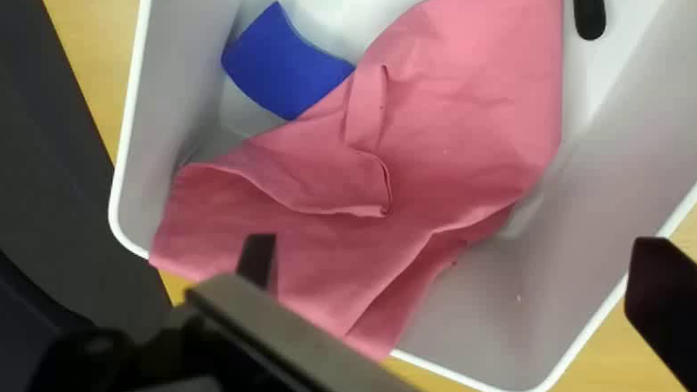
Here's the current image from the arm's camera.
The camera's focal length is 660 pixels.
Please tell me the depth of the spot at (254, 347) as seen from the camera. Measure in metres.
0.100 m.
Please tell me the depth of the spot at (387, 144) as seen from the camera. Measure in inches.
19.2 in.
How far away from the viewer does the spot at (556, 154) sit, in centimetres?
49.4 cm.
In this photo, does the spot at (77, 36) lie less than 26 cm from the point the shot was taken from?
No.
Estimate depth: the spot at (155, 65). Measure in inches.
14.5 in.
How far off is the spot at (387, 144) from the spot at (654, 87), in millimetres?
181 mm.
